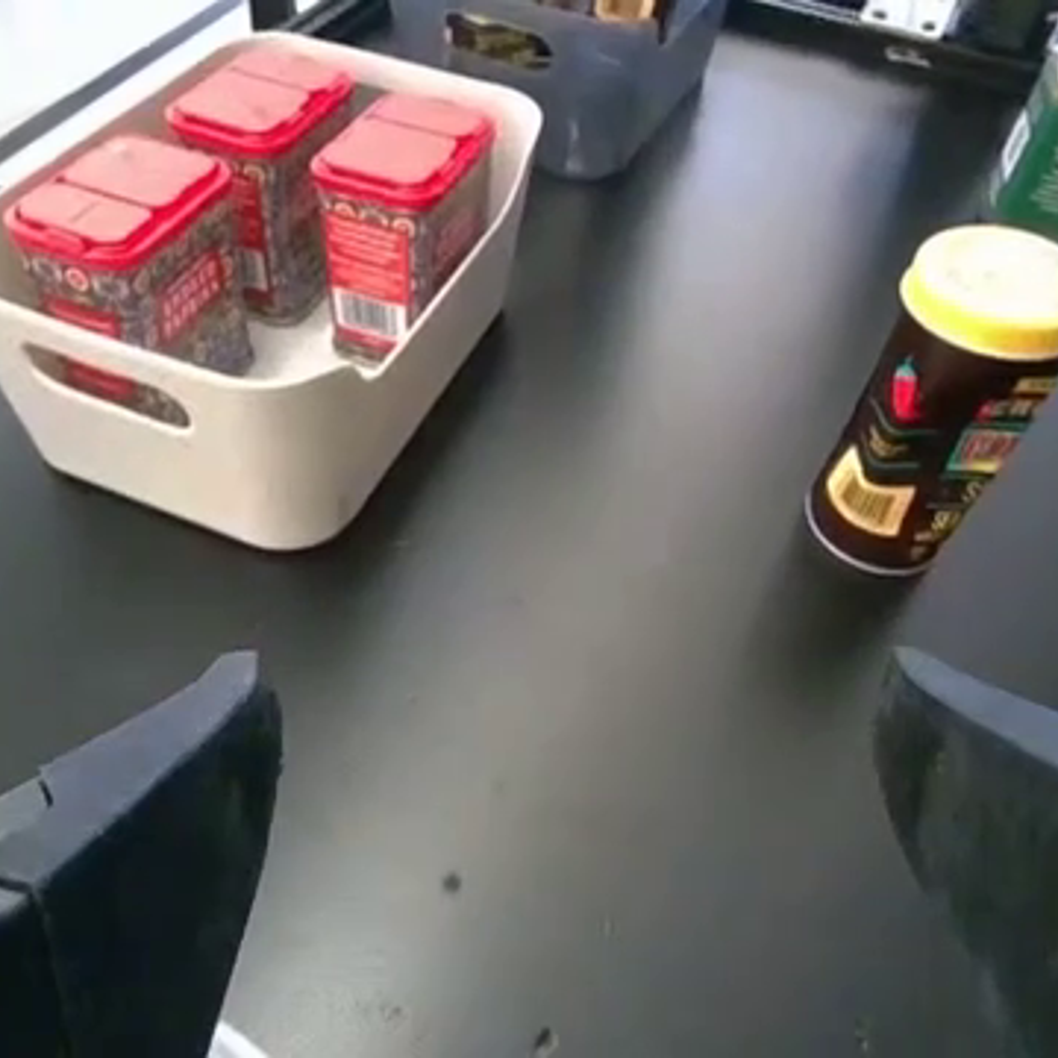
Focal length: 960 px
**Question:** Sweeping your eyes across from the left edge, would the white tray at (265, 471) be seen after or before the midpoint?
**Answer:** Before

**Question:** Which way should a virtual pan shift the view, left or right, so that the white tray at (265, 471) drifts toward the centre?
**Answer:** Left

